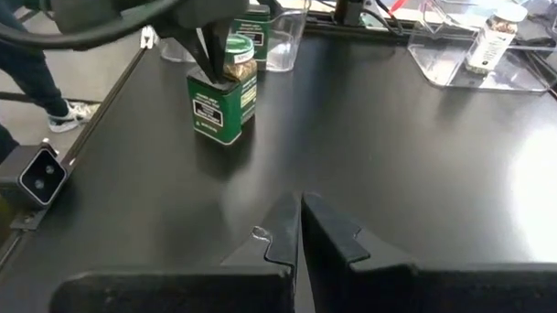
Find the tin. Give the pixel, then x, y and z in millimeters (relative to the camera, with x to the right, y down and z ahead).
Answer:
(221, 108), at (-64, -54, 334)

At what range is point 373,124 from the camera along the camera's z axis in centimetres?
42.6

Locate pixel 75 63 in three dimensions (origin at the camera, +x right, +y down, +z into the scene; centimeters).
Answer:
(-125.9, -57.6, 181.4)

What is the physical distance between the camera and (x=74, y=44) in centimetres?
19.2

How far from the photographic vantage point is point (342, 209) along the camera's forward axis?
1.063 ft

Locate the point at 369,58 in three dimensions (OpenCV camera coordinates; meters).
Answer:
(0.169, -0.184, 0.555)

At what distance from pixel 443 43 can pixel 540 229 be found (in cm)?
35.3

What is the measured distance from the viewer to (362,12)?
1.937ft

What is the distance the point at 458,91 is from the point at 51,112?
64.00 inches

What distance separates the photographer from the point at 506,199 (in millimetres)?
353

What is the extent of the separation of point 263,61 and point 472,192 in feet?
1.149

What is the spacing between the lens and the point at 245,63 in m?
0.334

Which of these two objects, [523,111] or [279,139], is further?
[523,111]

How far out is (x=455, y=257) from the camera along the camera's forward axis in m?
0.298

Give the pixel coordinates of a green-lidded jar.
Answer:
(240,55)

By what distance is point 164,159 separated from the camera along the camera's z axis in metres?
0.350

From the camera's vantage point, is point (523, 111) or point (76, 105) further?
point (76, 105)

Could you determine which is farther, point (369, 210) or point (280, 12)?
point (280, 12)

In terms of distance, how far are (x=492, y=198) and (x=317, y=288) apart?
363 millimetres
